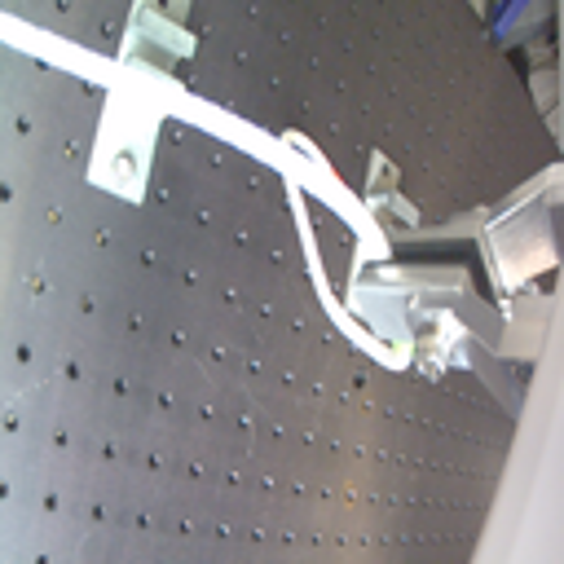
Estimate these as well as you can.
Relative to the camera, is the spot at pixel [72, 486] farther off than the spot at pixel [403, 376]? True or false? False
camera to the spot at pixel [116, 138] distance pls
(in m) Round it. About 0.21 meters
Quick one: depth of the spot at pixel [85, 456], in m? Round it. About 0.21 meters
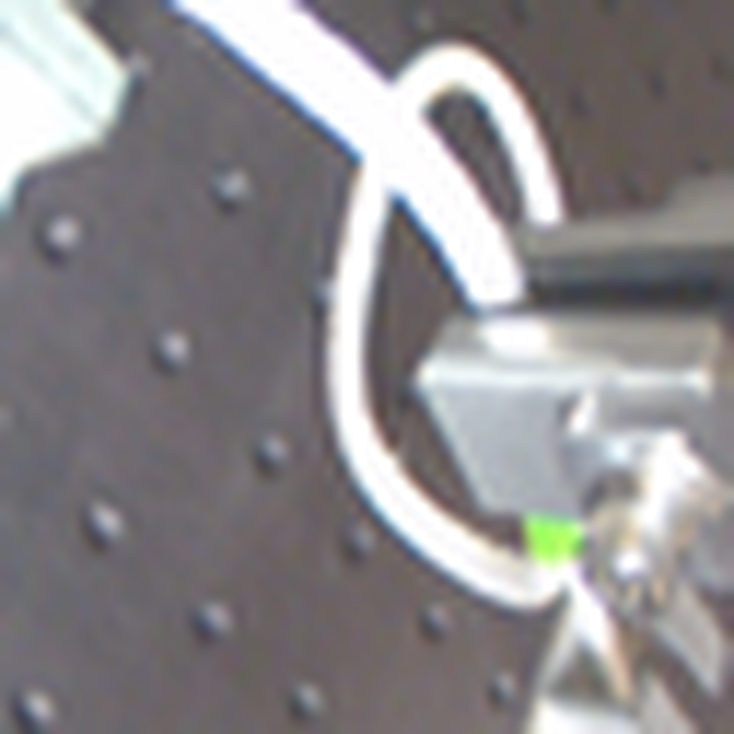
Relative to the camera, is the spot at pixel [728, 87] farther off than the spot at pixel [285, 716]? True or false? True
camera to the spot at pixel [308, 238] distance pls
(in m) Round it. About 0.22 meters
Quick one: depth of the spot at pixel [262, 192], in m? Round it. About 0.21 meters
